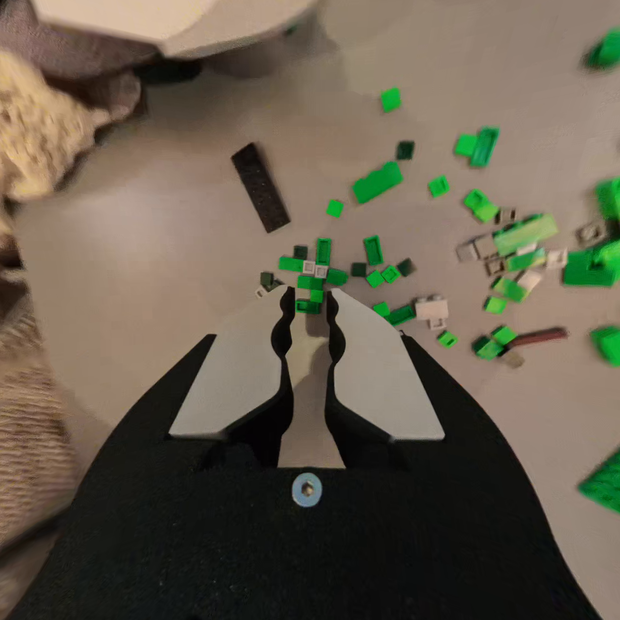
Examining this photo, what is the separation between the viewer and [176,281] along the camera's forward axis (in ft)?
0.641

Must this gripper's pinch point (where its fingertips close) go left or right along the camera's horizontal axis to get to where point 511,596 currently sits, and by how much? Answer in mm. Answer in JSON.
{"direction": "right", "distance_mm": 29}

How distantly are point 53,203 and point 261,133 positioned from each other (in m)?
0.188

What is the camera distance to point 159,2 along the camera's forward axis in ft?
0.236

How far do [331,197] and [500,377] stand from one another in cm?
14.2

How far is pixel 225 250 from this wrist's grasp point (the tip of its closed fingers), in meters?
0.075

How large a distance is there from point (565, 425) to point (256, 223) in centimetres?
21.6

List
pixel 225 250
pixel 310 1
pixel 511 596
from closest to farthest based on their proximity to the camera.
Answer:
pixel 511 596 < pixel 310 1 < pixel 225 250

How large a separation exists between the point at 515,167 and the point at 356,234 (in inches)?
3.13

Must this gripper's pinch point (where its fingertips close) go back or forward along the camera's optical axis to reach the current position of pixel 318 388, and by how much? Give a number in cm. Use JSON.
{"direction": "forward", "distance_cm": 4.1}

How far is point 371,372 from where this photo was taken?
79 mm

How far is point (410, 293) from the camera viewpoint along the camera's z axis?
0.152 metres

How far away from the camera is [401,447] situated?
6.1 cm

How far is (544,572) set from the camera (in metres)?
0.043

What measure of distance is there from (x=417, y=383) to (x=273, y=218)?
12.5 cm

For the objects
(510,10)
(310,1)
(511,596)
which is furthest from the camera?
(510,10)

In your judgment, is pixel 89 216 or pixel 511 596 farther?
pixel 89 216

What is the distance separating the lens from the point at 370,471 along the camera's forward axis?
52mm

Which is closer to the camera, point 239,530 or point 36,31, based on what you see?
point 239,530

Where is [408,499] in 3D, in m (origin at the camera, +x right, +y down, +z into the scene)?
(0.018, 0.035, 0.048)

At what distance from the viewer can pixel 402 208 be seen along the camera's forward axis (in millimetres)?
142

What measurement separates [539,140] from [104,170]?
0.867ft

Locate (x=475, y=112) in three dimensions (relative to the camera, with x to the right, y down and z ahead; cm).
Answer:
(7.8, -9.3, 12.3)

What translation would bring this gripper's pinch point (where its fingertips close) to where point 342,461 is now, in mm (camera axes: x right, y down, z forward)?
(24, 122, 50)

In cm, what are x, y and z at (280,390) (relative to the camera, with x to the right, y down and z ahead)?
(-0.8, 2.3, 7.3)

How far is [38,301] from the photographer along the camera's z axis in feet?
0.794
